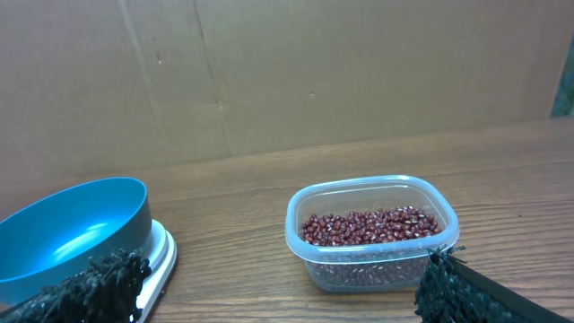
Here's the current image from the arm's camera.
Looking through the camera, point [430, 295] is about 92 millimetres away.
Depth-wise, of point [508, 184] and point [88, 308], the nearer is point [88, 308].
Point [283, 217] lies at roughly 422 millimetres from the camera.
